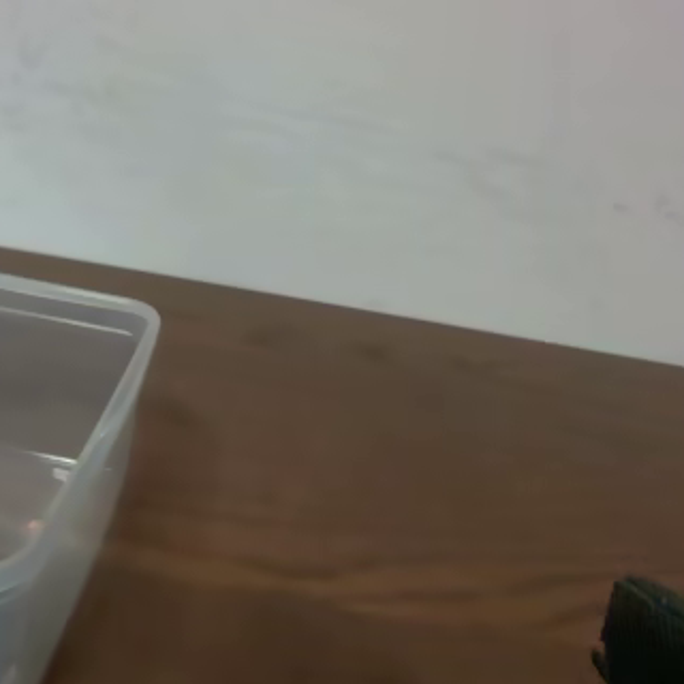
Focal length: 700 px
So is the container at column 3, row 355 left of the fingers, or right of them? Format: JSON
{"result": "left"}
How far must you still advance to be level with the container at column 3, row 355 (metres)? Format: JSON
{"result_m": 0.251}
